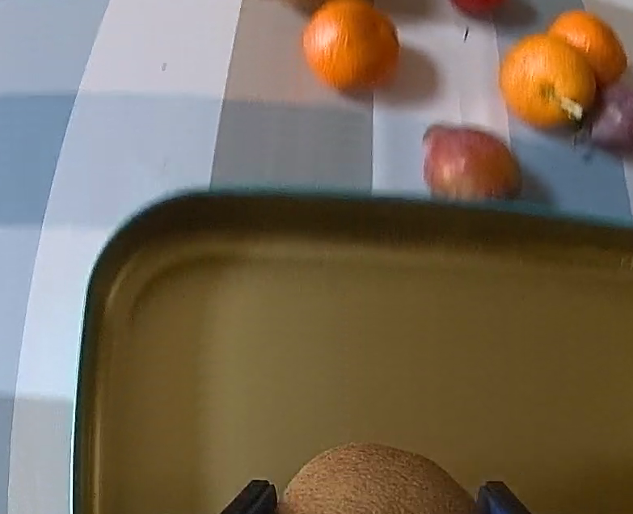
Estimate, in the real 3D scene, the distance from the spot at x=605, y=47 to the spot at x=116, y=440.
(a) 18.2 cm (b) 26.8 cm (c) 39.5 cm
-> (b) 26.8 cm
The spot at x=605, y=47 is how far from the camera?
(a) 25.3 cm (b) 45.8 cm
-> (a) 25.3 cm
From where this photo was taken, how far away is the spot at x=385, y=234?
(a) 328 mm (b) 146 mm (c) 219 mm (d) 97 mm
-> (c) 219 mm
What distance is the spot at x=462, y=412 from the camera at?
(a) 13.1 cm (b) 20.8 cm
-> (b) 20.8 cm
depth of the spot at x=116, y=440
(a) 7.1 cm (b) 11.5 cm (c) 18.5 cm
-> (c) 18.5 cm
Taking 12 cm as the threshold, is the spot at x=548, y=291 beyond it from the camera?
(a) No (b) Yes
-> (b) Yes
